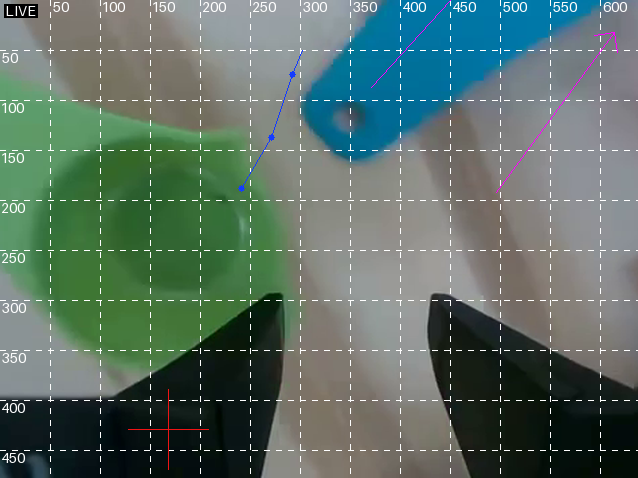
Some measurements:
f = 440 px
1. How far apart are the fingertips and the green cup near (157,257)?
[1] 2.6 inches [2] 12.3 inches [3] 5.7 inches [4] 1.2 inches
[1]
